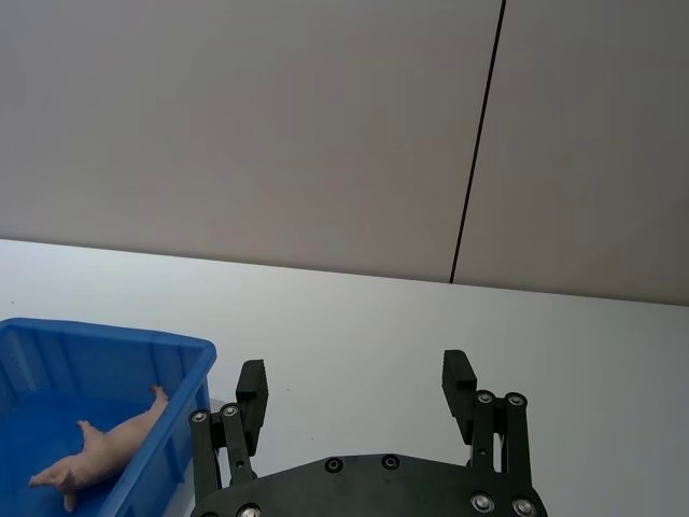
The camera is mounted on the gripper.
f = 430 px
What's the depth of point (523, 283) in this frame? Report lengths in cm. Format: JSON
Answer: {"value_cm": 54.6}
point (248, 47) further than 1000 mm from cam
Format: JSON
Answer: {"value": false}
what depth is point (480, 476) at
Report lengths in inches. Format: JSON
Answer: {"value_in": 4.4}
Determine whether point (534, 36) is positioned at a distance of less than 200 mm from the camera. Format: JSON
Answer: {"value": false}
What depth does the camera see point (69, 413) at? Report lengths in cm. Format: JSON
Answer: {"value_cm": 33.9}
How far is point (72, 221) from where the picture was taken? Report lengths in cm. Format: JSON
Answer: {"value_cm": 58.1}
